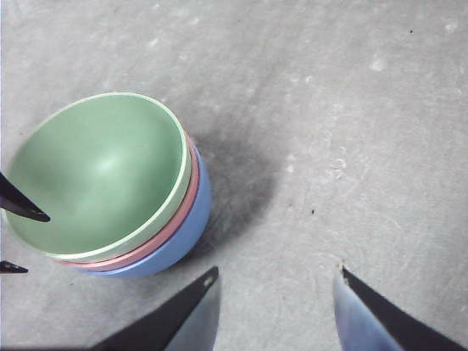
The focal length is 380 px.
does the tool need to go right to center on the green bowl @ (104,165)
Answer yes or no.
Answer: No
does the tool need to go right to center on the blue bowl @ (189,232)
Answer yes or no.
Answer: No
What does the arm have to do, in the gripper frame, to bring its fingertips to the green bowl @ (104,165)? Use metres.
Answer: 0.166 to the left, 0.029 down, 0.243 forward
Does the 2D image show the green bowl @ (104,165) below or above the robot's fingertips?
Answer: Above
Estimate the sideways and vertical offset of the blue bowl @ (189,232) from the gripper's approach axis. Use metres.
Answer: 0.074 to the left, 0.067 down
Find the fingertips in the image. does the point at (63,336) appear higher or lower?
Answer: Lower
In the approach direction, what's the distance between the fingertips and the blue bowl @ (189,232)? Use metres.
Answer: 0.173
